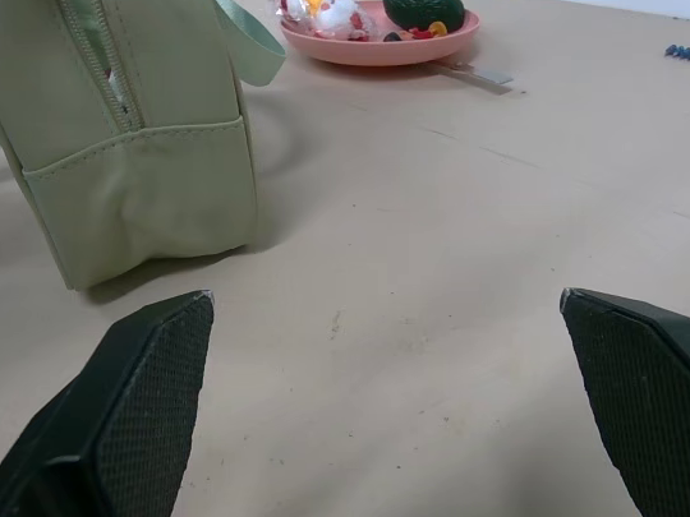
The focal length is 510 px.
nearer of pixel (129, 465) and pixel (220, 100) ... pixel (129, 465)
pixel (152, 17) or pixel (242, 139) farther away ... pixel (242, 139)
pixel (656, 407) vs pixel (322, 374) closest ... pixel (656, 407)
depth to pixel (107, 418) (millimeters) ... 60
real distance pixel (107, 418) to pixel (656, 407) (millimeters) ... 75
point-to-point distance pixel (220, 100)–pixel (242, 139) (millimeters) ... 20
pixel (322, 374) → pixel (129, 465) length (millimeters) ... 141
